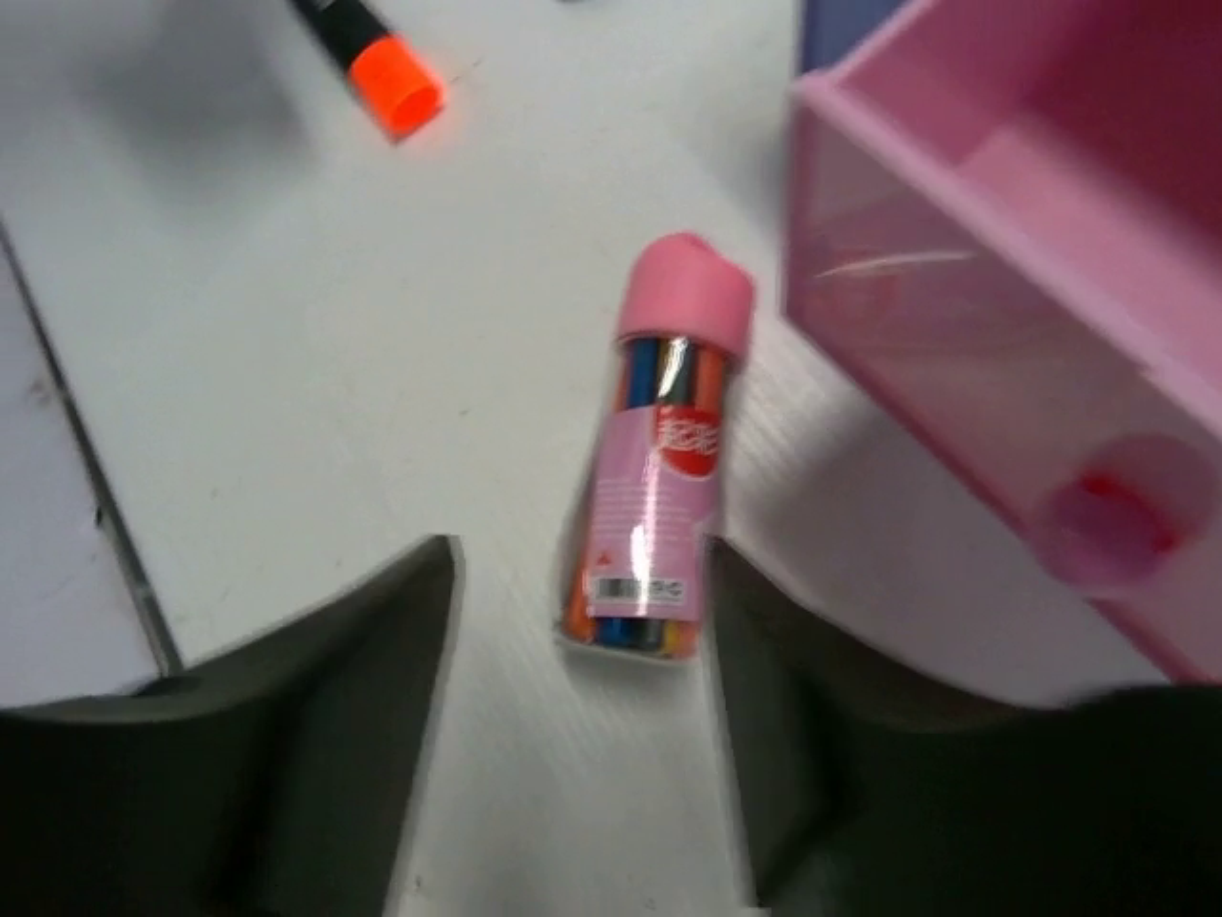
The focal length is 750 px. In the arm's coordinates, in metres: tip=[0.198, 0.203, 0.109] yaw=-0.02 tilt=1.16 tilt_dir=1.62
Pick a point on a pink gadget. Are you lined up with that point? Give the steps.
Pink gadget: pixel (659, 497)
Spot straight below the gripper: (619, 583)
Error right in the picture ≈ 0.011 m
Error up in the picture ≈ 0.023 m
Picture right, in the arm's axes = (cos(yaw), sin(yaw)) = (cos(-0.02), sin(-0.02)) = (1.000, -0.020)
Picture up, in the arm's axes = (-sin(yaw), cos(yaw)) = (0.020, 1.000)
Move = error right × picture right + error up × picture up = 0.011 × (1.000, -0.020) + 0.023 × (0.020, 1.000) = (0.011, 0.023) m
Goal = tip + move = (0.198, 0.203) + (0.011, 0.023) = (0.209, 0.226) m
Length of the move = √(0.011² + 0.023²) = 0.025 m
Lined up (within 0.02 m)? 0.025 ≥ 0.02, so no
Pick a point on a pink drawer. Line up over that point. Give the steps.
Pink drawer: pixel (993, 249)
Spot straight below the gripper: (619, 583)
Error right in the picture ≈ 0.064 m
Error up in the picture ≈ 0.029 m
Picture right, in the arm's axes = (cos(yaw), sin(yaw)) = (cos(-0.02), sin(-0.02)) = (1.000, -0.020)
Picture up, in the arm's axes = (-sin(yaw), cos(yaw)) = (0.020, 1.000)
Move = error right × picture right + error up × picture up = 0.064 × (1.000, -0.020) + 0.029 × (0.020, 1.000) = (0.065, 0.028) m
Goal = tip + move = (0.198, 0.203) + (0.065, 0.028) = (0.263, 0.231) m
Length of the move = √(0.065² + 0.028²) = 0.071 m
Lined up before the move (within 0.02 m)? 0.071 ≥ 0.02, so no
